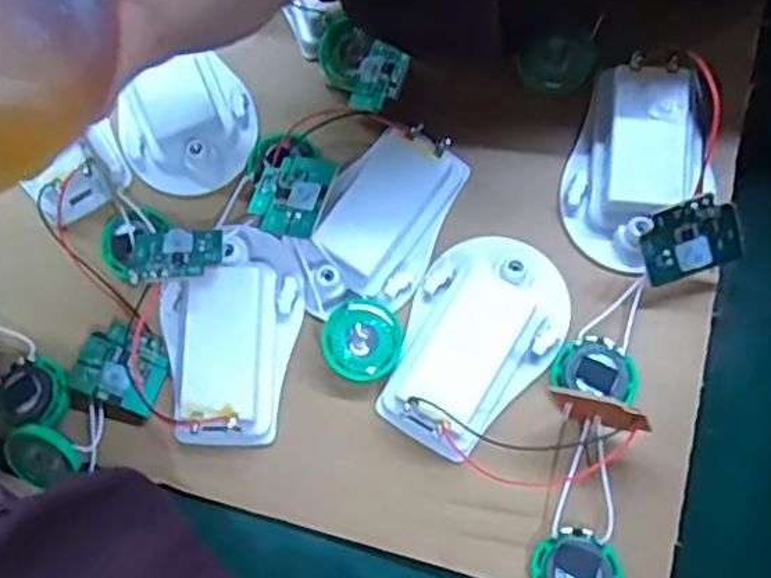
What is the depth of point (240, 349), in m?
0.272
